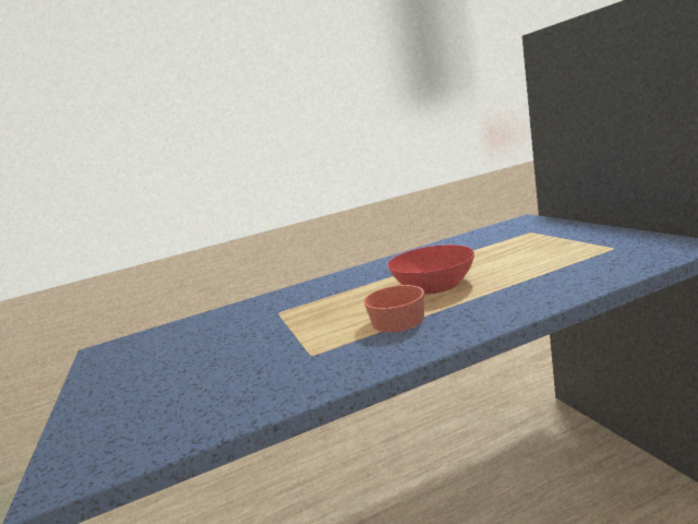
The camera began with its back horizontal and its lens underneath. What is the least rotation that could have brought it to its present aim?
74°

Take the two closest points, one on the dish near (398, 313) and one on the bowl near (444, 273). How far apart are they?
3 cm

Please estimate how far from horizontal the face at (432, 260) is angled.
56°

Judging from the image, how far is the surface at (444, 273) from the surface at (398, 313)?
15 cm

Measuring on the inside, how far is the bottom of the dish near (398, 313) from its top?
4 cm

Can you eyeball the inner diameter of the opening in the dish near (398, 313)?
10 cm

